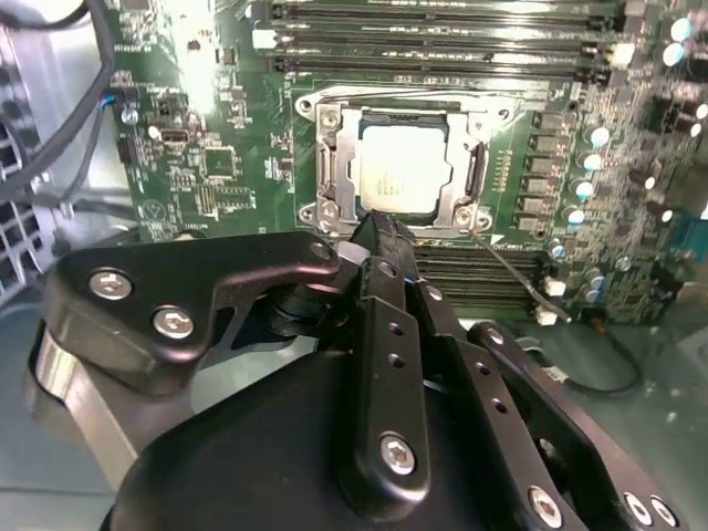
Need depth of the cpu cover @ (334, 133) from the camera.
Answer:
210 millimeters
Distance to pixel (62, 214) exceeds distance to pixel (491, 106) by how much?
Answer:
49 millimeters
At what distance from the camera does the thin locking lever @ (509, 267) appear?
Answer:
242 millimeters
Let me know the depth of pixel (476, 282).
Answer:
250 millimeters
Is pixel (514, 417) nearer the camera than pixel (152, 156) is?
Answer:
yes
